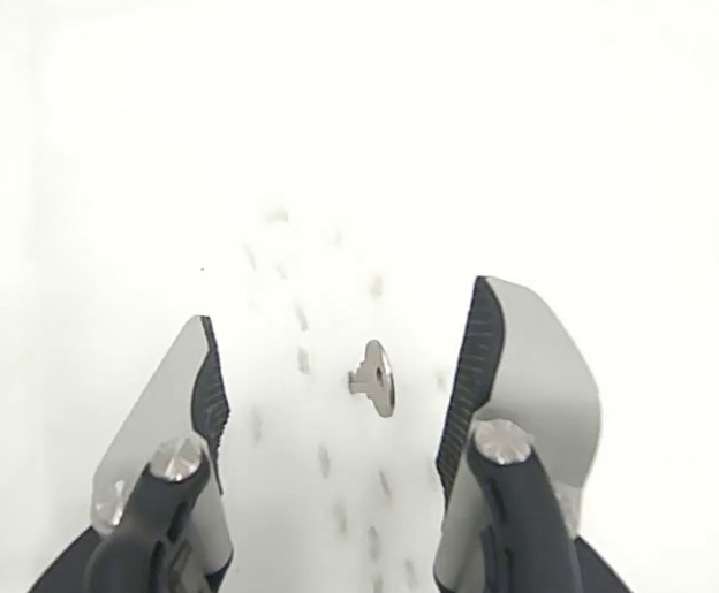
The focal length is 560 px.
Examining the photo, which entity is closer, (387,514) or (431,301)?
(387,514)

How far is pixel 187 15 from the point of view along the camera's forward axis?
214mm

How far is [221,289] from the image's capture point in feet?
0.569

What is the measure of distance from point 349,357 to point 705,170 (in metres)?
0.156

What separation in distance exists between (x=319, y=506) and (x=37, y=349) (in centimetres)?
9.8

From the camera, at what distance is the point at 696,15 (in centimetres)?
25.0

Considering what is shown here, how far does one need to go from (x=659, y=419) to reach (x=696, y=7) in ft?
0.622

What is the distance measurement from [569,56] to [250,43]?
12.7 centimetres

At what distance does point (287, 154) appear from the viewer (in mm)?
195

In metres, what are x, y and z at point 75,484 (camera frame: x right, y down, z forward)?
(-0.079, 0.053, 0.147)

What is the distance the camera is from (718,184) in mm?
216

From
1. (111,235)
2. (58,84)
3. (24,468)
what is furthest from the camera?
(58,84)

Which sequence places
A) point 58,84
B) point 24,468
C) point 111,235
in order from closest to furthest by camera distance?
1. point 24,468
2. point 111,235
3. point 58,84

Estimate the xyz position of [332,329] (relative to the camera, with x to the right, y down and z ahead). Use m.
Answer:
(-0.006, 0.010, 0.173)

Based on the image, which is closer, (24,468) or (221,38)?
(24,468)

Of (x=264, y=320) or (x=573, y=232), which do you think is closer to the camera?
(x=264, y=320)

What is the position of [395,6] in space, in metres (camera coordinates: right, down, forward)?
(0.017, -0.117, 0.228)

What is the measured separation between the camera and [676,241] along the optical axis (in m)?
0.204

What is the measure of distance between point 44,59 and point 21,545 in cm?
17.2

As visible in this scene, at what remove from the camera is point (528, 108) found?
216 mm

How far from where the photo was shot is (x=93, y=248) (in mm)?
174

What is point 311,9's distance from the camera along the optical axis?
222 mm

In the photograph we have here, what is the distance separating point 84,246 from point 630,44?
22.8 centimetres
